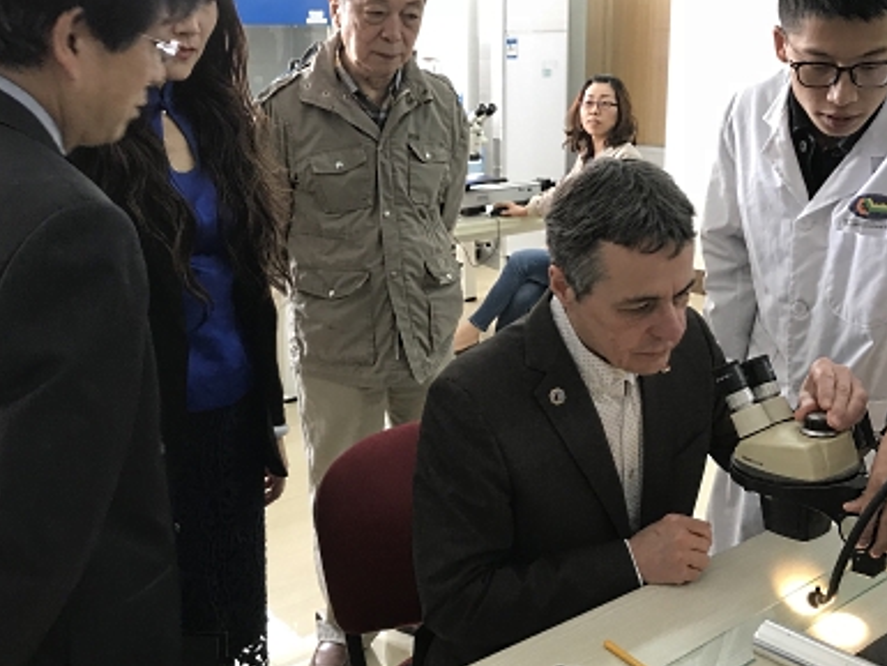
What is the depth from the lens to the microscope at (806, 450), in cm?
100.1
